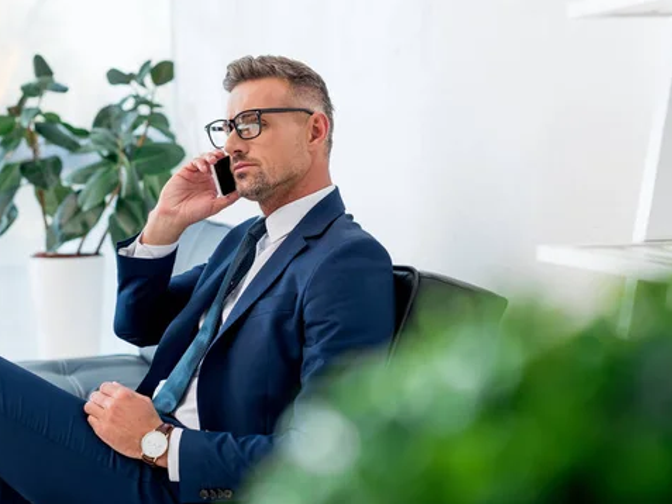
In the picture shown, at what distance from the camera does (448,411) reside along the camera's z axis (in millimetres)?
207

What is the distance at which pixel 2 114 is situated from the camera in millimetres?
4410

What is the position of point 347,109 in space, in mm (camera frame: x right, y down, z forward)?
(31, -390, 2888)

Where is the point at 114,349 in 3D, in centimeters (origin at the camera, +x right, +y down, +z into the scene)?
(-98, 43, 466)

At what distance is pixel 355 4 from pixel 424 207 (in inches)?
26.7

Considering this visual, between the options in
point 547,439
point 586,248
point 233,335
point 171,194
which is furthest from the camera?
point 171,194

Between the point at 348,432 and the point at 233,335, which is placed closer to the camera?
the point at 348,432

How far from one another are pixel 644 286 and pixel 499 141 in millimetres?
1917

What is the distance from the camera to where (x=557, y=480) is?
20cm

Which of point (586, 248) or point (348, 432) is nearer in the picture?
point (348, 432)

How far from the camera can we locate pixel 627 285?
0.27 m

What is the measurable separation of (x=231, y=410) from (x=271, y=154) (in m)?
0.50

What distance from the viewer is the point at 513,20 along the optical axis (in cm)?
206

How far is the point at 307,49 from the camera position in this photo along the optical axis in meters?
3.17

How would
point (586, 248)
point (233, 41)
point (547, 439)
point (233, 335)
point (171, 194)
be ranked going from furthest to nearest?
point (233, 41)
point (171, 194)
point (233, 335)
point (586, 248)
point (547, 439)

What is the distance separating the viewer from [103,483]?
5.42 ft

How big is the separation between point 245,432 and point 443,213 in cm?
84

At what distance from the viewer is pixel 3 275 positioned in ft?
15.2

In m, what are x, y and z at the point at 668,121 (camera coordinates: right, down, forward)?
(0.40, -0.16, 1.30)

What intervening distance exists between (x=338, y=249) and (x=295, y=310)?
0.41 feet

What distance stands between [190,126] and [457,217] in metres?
2.40

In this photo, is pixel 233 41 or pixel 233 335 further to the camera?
pixel 233 41

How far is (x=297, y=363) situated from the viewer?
174 centimetres
